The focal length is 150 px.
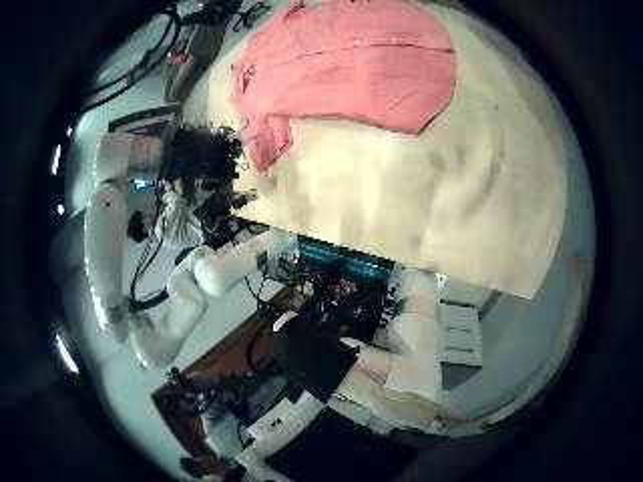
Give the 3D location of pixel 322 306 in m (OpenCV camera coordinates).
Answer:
(0.028, 0.323, 0.667)

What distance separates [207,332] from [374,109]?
196.1cm

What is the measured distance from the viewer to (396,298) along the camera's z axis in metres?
0.287

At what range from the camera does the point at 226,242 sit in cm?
143.2

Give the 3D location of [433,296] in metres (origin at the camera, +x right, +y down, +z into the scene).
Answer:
(0.228, 0.116, 0.238)

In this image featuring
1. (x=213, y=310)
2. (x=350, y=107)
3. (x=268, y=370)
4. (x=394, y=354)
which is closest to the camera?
(x=394, y=354)

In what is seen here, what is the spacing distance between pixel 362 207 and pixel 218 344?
1720 millimetres

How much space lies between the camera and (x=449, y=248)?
239 millimetres

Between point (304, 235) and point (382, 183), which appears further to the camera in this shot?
point (304, 235)

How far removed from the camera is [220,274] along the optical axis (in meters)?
0.326

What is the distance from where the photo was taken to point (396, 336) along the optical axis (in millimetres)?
194

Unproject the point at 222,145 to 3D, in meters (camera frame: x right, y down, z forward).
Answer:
(-0.173, -0.167, 0.222)

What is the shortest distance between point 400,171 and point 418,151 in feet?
0.165

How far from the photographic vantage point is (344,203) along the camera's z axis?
13.19 inches

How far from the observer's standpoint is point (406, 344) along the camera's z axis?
16.8 cm

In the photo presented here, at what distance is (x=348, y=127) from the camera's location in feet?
0.850

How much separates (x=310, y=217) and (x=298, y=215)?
41 millimetres

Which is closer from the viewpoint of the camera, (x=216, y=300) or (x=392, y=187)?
(x=392, y=187)

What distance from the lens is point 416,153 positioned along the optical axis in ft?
0.704

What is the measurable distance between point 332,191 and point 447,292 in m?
1.129

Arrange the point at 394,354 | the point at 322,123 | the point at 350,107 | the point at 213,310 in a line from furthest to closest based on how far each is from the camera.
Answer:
the point at 213,310, the point at 322,123, the point at 350,107, the point at 394,354

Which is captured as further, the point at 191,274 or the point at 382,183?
the point at 191,274

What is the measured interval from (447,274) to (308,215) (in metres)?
0.364
